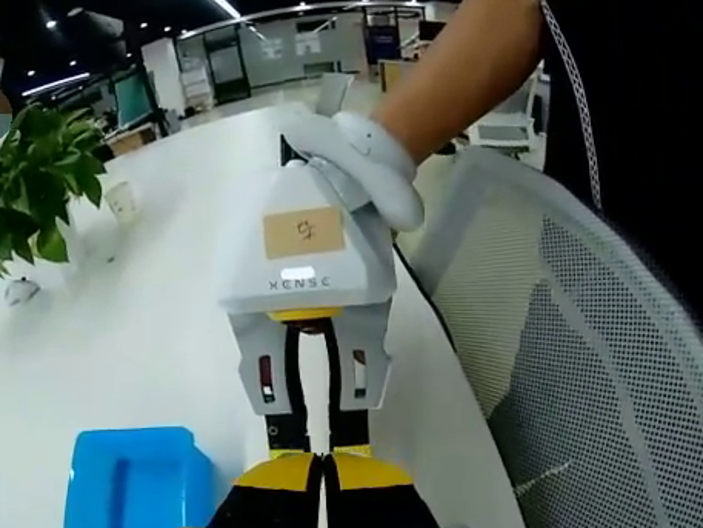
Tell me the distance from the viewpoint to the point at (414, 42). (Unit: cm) 442.4
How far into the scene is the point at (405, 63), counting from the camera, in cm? 428.1
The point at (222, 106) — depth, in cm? 546.4
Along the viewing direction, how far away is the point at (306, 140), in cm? 10.7
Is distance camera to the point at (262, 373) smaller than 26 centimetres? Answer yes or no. Yes.
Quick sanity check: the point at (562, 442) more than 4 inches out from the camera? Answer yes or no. Yes.
